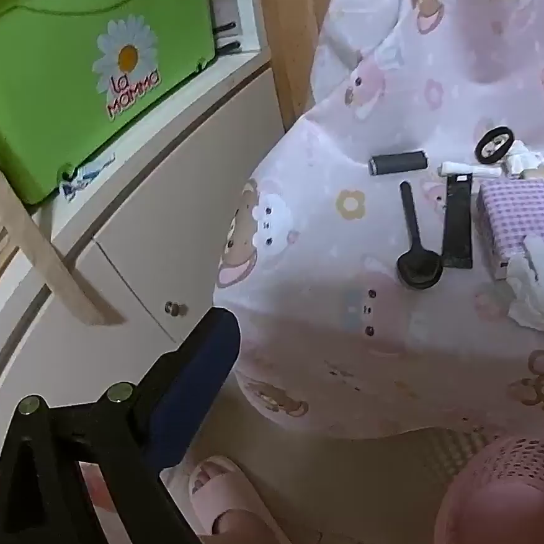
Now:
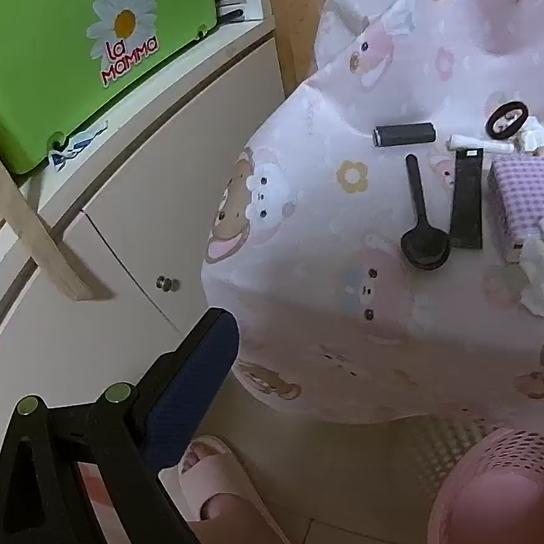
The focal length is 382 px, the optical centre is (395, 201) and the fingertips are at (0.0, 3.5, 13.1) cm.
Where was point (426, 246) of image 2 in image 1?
[420, 266]
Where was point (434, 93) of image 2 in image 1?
[425, 122]
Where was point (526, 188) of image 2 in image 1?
[511, 210]
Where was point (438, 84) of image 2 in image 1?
[429, 114]
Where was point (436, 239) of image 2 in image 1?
[429, 260]
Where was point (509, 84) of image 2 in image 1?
[496, 110]
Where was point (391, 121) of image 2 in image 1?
[385, 150]
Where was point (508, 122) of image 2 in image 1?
[496, 147]
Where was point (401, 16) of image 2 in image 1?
[391, 51]
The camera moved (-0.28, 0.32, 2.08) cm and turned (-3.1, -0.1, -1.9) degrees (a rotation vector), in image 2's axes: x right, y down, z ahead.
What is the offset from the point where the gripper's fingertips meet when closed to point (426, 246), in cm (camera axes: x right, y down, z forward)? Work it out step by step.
Match in image 1: (420, 266)
Lens distortion: small
Without the rotation = (420, 266) rotated by (3.1, 0.1, 1.9) degrees = (419, 246)
Parallax in x = 419 − 426 = -7 px, too small to triangulate
Estimated depth ≈ 22.1 cm
Right of the camera = (x − centre x) × depth / focal length = (426 − 395) × 22.1 / 382 = 1.8 cm
Down from the camera = (y − centre y) × depth / focal length = (246 − 201) × 22.1 / 382 = 2.6 cm
From the fingertips = (right, down, depth) − fingertips = (1.8, 2.6, 22.1) − (0.0, 3.5, 13.1) = (1.8, -0.9, 9.0) cm
Between the fingers? no
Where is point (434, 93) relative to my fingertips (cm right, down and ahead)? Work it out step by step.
Match in image 1: (425, 122)
Lens distortion: small
Without the rotation = (425, 122) rotated by (3.1, 0.1, 1.9) degrees = (429, 101)
Parallax in y = 101 − 93 = 8 px, too small to triangulate
Estimated depth ≈ 31.2 cm
Right of the camera ≈ 3.3 cm
Down from the camera ≈ -9.1 cm
From the fingertips = (right, down, depth) − fingertips = (3.3, -9.1, 31.2) − (0.0, 3.5, 13.1) = (3.3, -12.6, 18.1) cm
Between the fingers? no
